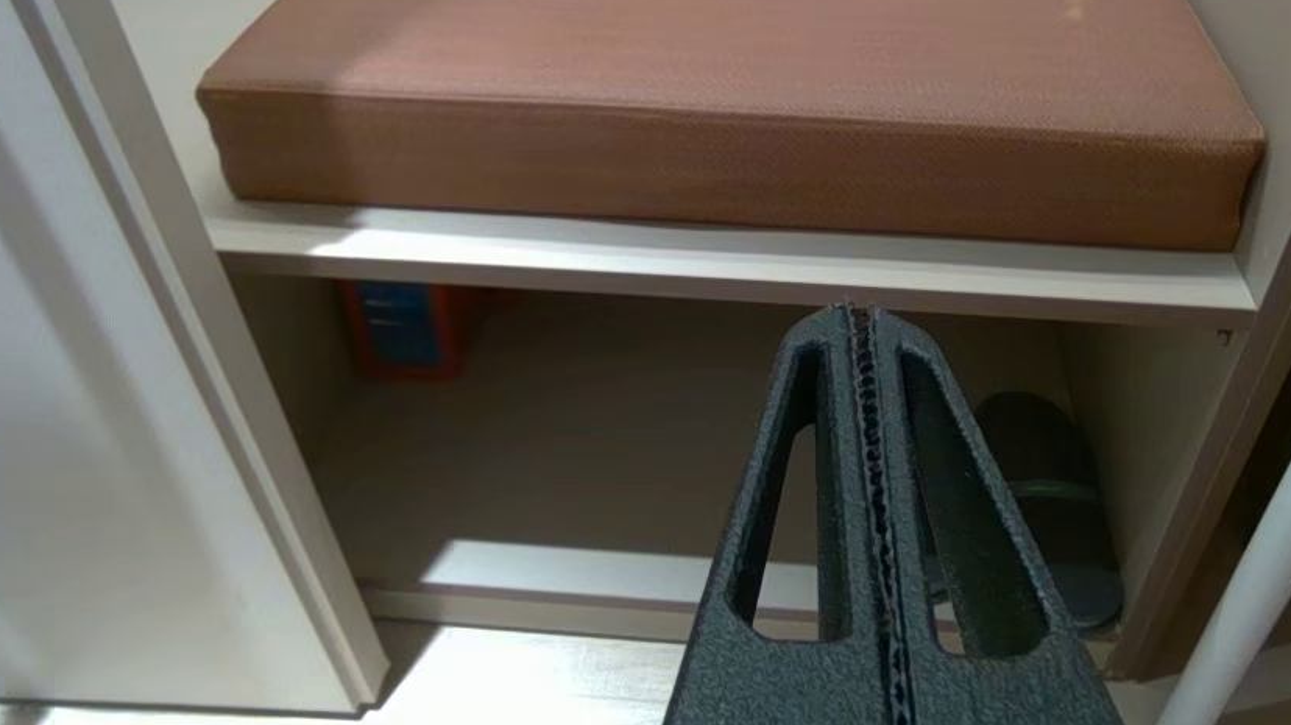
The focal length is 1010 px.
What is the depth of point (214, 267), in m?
0.605
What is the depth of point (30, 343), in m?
0.594
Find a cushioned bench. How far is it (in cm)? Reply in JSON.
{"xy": [722, 30], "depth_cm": 69.1}
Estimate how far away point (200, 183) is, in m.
0.697
